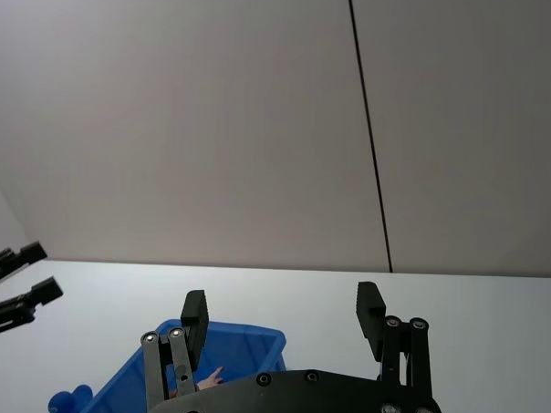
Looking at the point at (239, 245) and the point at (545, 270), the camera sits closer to the point at (545, 270).
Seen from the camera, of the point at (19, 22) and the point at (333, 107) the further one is the point at (19, 22).
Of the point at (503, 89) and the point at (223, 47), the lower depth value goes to the point at (503, 89).
